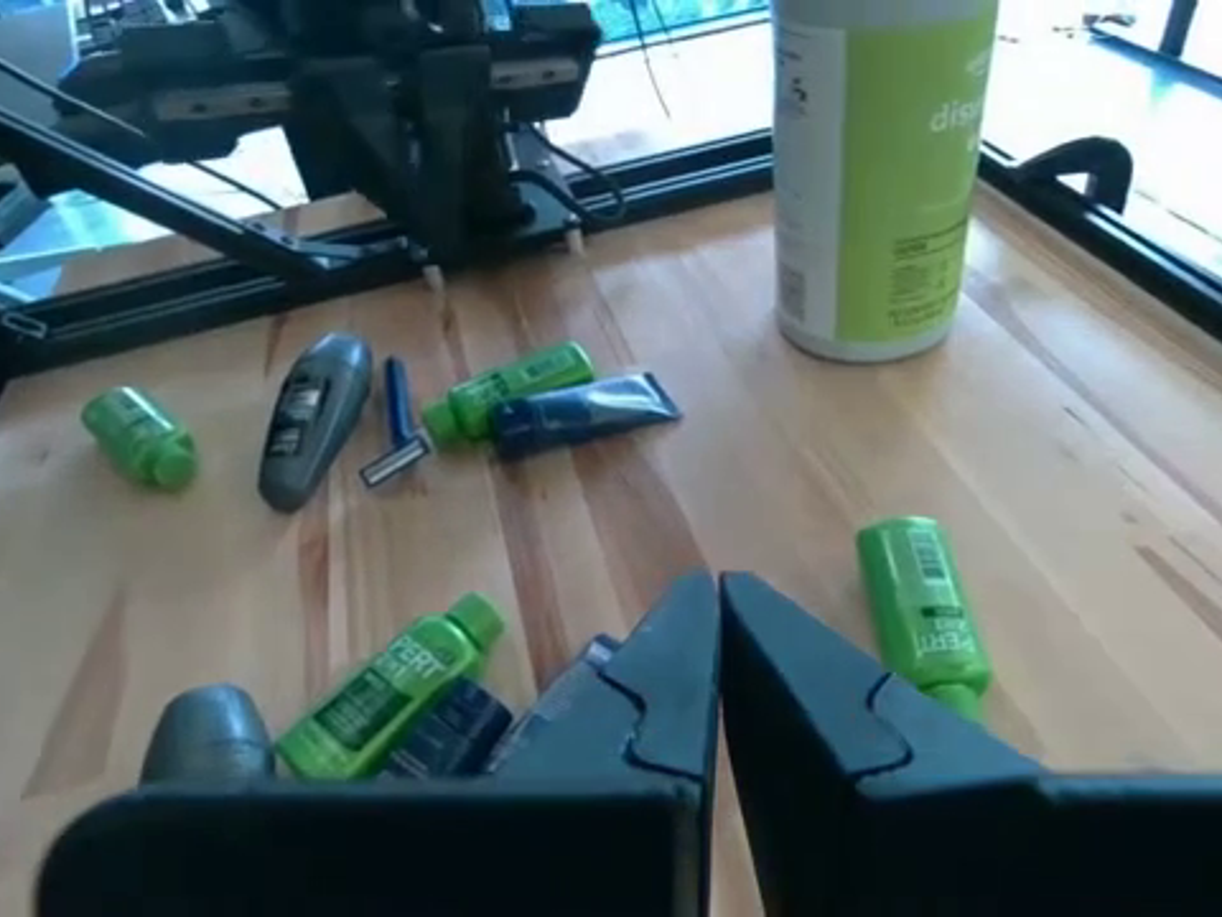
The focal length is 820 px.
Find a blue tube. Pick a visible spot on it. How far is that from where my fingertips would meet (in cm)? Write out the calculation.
Where the fingertips would meet: at (728, 597), depth ≈ 10.9 cm
Blue tube: at (543, 421), depth ≈ 43.7 cm
Forward = object depth - fingertip depth = 43.7 - 10.9 = 32.8 cm
Right of the fingertips ≈ -6.6 cm
Down from the fingertips ≈ -3.7 cm
Distance = √(forward² + right² + down²) = √(32.8² + (-6.6)² + (-3.7)²) = 33.7 cm
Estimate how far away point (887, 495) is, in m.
0.397
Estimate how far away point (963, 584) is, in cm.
35.4
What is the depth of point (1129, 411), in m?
0.420
